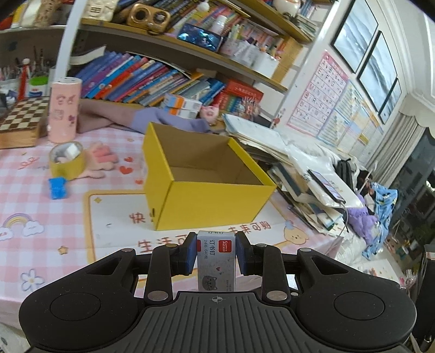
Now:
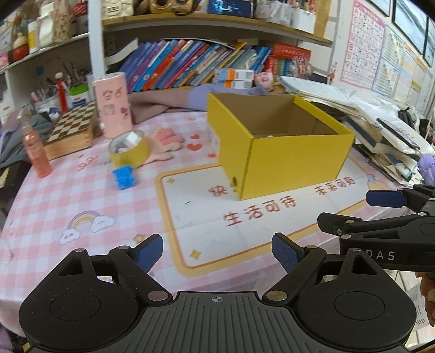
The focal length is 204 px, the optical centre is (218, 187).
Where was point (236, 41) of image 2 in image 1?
[195, 70]
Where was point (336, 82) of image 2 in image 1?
[281, 125]
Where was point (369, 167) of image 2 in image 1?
[290, 214]
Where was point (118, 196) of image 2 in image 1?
[50, 205]
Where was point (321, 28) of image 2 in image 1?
[281, 74]
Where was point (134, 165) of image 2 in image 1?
[69, 177]
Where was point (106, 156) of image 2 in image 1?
[45, 160]
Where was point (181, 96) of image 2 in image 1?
[127, 114]
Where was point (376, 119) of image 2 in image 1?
[307, 170]
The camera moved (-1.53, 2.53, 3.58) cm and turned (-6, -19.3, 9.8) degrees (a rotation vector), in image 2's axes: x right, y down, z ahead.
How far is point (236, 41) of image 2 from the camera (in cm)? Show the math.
Same point in image 1: (195, 70)
Lens distortion: too large to triangulate
Estimated depth ≈ 67.9 cm
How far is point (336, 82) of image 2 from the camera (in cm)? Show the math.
Same point in image 1: (281, 125)
Lens distortion: too large to triangulate
Estimated depth ≈ 110.2 cm
